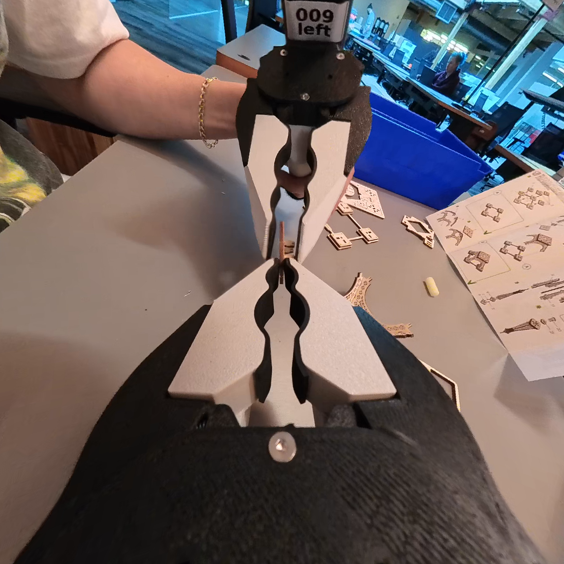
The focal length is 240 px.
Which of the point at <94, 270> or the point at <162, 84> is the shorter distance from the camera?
the point at <94, 270>
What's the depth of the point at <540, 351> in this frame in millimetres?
around 257 millimetres
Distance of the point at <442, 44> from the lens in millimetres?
around 4726 millimetres
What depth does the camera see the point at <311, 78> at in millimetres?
around 165 millimetres
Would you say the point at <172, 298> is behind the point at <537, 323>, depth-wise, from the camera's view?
no
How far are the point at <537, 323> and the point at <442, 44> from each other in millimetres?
around 7146 millimetres
